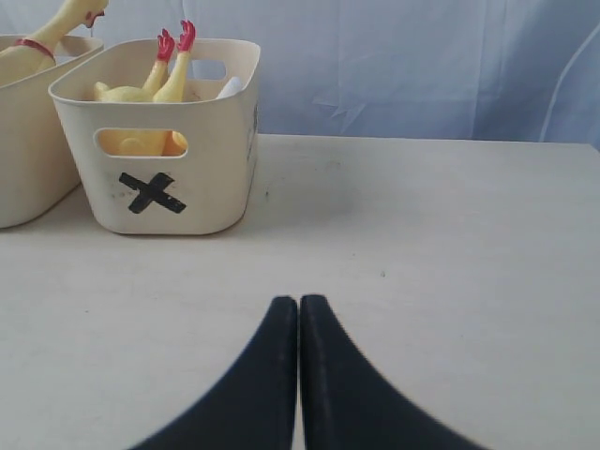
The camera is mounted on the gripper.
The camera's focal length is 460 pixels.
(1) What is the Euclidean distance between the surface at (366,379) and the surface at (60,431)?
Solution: 11.4 in
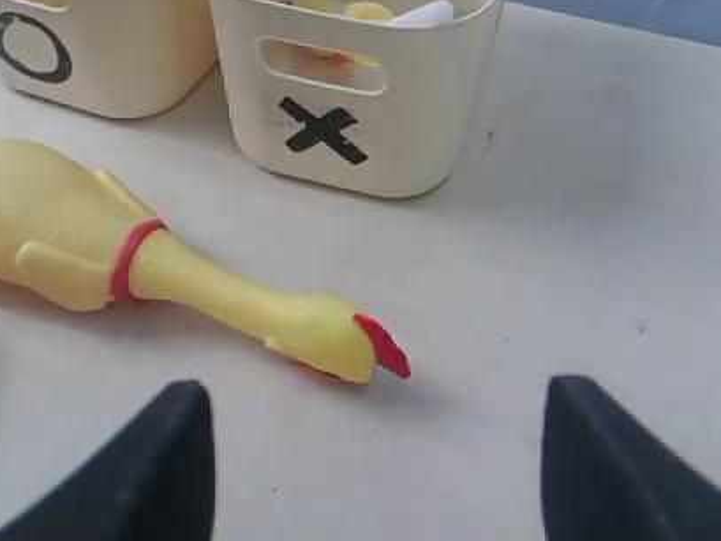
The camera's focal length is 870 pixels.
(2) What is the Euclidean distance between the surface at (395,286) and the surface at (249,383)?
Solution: 4.2 in
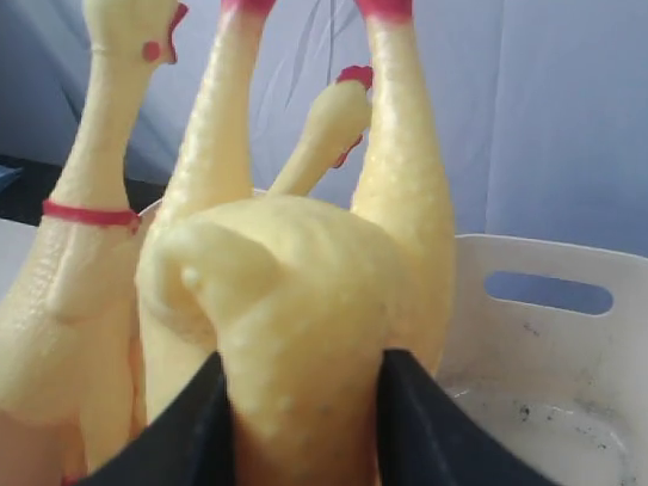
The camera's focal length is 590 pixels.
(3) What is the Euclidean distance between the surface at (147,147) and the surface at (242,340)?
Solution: 30.3 in
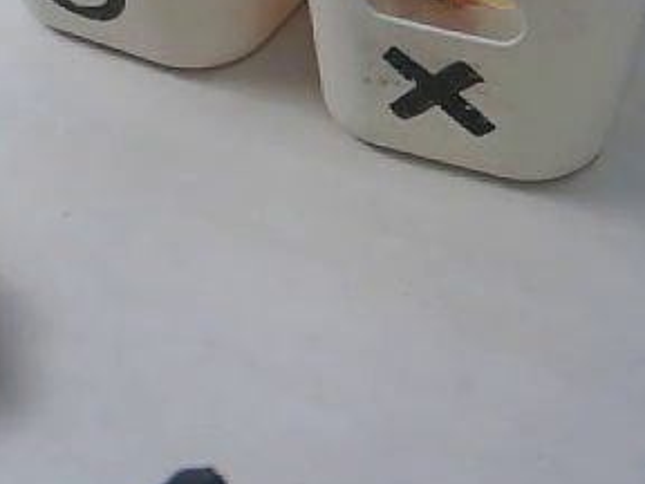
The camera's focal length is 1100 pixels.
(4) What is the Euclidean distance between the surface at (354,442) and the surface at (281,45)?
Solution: 10.6 in
